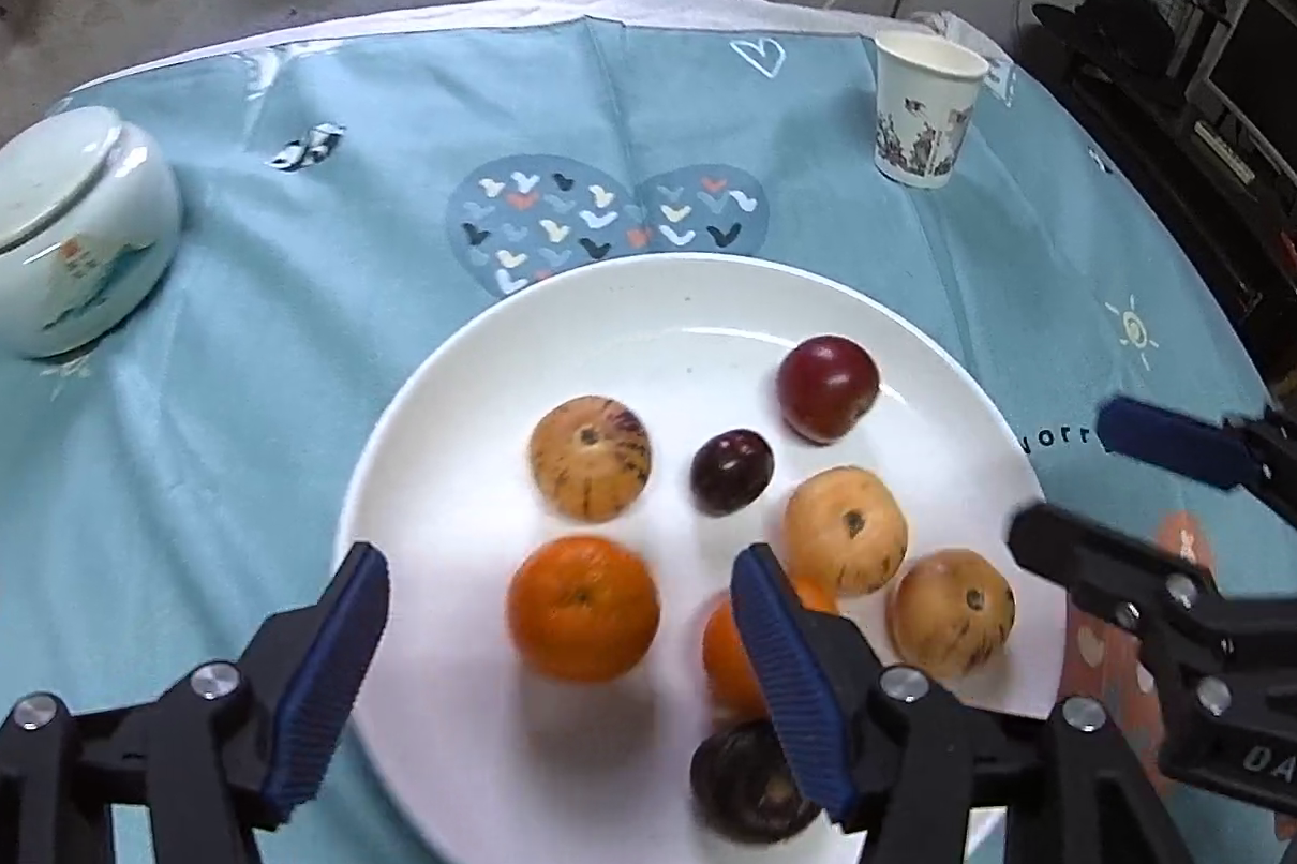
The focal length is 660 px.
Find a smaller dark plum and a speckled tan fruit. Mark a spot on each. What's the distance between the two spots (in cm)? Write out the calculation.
Smaller dark plum: pixel (731, 470), depth: about 21.4 cm
Speckled tan fruit: pixel (589, 458), depth: about 20.7 cm
Difference across the image: about 4.9 cm
Depth difference = 21.4 - 20.7 = 0.7 cm
Total distance = sqrt(difference across the image^2 + depth difference^2) = sqrt(4.9^2 + 0.7^2) = 4.9 cm
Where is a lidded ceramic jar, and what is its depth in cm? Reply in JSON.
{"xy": [63, 237], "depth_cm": 23.1}
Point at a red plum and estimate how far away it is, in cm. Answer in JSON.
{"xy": [826, 388], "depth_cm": 22.8}
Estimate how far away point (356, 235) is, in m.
0.312
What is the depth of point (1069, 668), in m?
0.189
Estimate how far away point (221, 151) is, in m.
0.356
